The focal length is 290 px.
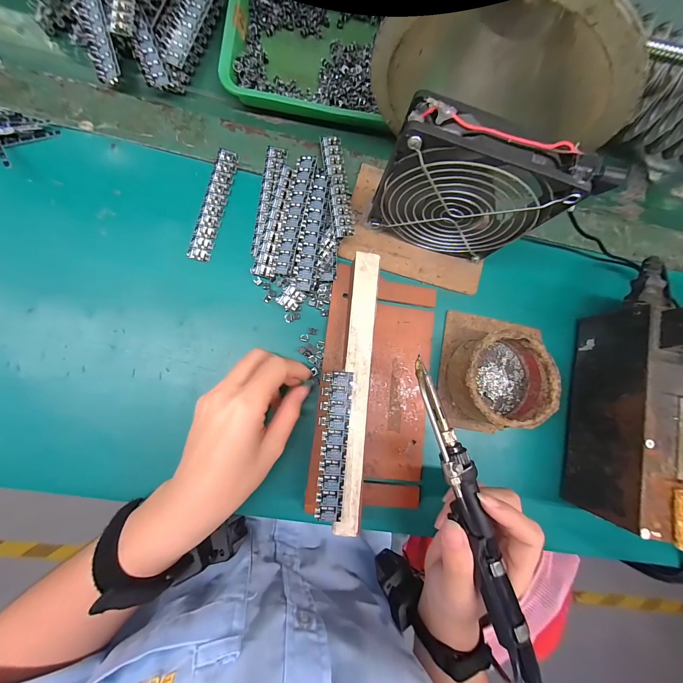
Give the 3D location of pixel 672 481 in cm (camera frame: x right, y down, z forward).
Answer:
(24.8, 10.5, 21.6)

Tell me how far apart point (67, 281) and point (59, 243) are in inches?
1.29

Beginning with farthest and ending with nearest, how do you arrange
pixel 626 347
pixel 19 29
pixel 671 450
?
pixel 19 29, pixel 626 347, pixel 671 450

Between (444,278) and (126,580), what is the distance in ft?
1.087

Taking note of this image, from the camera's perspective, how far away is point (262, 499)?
0.261 metres

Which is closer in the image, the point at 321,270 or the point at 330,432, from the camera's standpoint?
the point at 330,432

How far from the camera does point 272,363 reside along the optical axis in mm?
205

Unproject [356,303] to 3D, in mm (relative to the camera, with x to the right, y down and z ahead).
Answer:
(13, -31, 235)

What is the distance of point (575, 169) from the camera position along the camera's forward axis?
16.9 cm

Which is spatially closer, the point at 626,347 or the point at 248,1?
the point at 626,347

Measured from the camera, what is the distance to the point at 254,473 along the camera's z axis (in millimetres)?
189

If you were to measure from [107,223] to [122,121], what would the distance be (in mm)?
99

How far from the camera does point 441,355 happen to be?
10.95 inches

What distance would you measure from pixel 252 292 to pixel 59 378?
169 millimetres

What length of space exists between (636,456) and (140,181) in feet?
1.549

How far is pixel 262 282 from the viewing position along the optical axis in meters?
0.262

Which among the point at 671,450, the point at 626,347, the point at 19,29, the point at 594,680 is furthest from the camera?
the point at 594,680

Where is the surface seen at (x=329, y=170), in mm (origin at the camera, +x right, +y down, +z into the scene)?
(-12, -161, 271)

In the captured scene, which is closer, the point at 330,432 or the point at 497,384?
the point at 330,432

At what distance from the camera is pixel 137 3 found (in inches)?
10.26

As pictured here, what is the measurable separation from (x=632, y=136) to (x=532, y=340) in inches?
10.05

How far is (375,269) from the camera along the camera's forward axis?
0.239 meters

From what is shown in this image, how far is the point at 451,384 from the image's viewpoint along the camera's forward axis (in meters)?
0.270
